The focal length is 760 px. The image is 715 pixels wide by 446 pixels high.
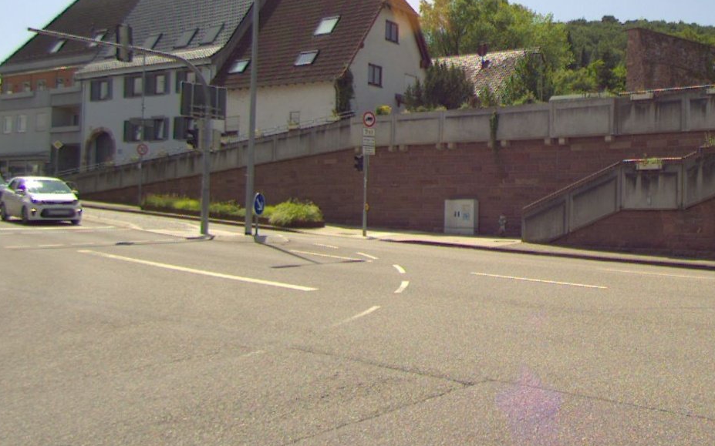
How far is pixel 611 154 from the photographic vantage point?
25325 mm

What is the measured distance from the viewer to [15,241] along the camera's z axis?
18949mm

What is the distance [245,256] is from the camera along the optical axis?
16.1 metres

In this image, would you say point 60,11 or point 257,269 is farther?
point 60,11

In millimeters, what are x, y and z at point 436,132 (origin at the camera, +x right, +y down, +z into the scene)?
(3190, -3519, 30464)

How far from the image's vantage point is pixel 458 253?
17103 mm

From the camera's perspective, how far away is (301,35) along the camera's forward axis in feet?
147

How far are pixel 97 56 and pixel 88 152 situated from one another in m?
6.34

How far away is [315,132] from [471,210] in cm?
943

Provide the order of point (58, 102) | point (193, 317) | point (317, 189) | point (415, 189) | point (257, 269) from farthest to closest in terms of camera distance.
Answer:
point (58, 102) → point (317, 189) → point (415, 189) → point (257, 269) → point (193, 317)

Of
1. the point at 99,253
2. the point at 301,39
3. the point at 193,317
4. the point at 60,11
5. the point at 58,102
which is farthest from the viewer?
the point at 60,11

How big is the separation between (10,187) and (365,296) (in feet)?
68.0

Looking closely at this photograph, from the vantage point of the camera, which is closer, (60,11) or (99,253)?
(99,253)

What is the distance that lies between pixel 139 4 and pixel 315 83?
21843mm

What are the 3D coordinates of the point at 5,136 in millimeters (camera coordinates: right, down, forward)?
(-25599, -6272, 62445)

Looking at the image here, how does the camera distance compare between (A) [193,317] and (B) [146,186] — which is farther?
(B) [146,186]

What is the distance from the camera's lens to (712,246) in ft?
65.9

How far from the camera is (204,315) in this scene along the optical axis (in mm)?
9213

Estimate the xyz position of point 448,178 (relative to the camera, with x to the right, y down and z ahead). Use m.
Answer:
(3.70, -1.72, 30.50)

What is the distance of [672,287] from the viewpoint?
1120cm

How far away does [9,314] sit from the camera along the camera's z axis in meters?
9.24

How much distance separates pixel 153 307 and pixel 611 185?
16.4m

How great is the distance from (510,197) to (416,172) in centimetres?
474
